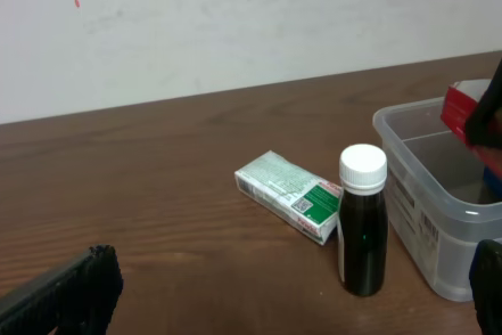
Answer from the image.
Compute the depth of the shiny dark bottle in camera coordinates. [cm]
22.8 centimeters
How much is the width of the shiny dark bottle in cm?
3.2 centimeters
